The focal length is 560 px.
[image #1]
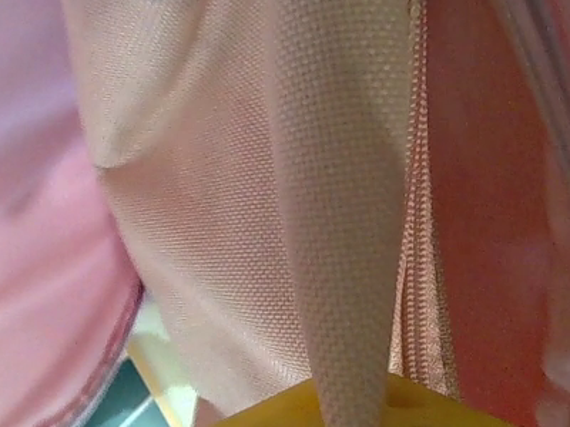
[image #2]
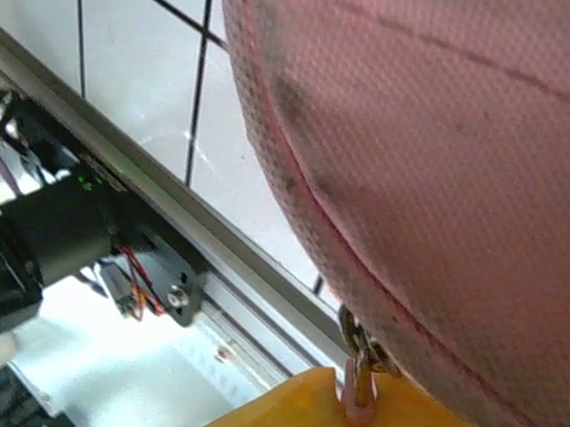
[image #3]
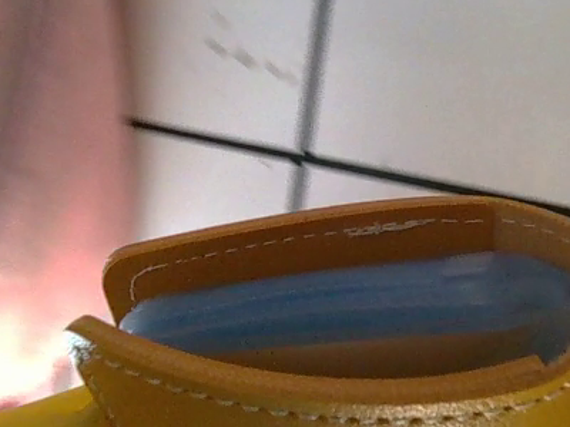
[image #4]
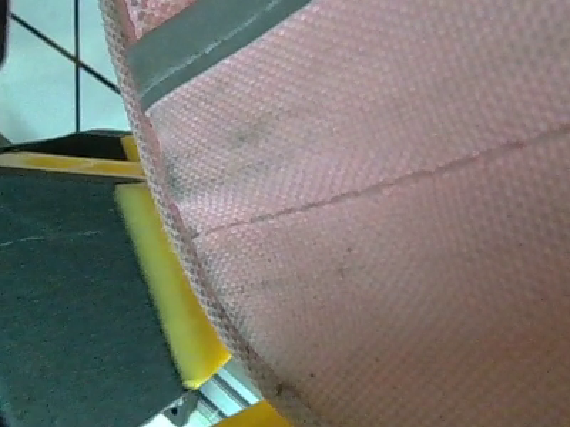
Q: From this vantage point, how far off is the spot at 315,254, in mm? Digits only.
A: 68
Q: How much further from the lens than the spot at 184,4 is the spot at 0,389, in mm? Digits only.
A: 34
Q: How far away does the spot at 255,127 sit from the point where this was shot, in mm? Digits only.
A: 68
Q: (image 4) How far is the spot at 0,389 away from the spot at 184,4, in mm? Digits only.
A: 75
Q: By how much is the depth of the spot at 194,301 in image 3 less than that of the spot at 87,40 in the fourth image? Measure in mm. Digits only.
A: 203
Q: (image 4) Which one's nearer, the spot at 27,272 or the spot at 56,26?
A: spot at 27,272
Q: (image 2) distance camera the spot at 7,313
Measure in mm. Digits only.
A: 335
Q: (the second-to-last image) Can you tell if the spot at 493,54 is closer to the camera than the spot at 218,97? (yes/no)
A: Yes
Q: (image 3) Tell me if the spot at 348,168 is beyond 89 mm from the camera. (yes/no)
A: Yes
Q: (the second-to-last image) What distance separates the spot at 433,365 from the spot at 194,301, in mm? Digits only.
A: 41
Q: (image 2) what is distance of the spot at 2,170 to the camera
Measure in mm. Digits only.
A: 444
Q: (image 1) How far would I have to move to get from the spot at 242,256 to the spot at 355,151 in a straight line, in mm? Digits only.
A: 75
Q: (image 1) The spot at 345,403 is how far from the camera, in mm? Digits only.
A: 71
